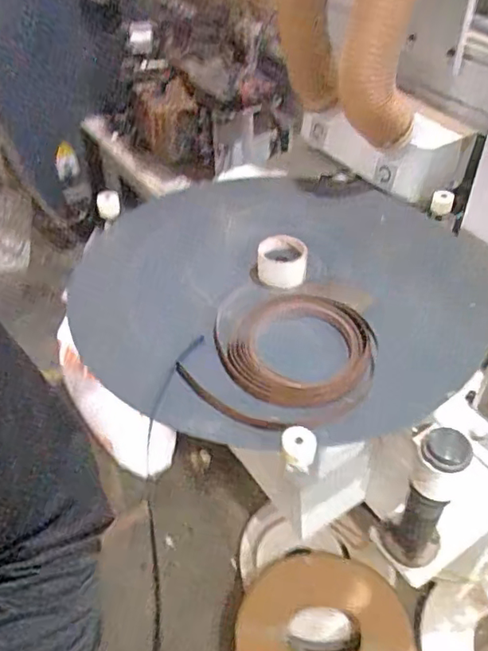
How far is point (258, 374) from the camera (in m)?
0.823
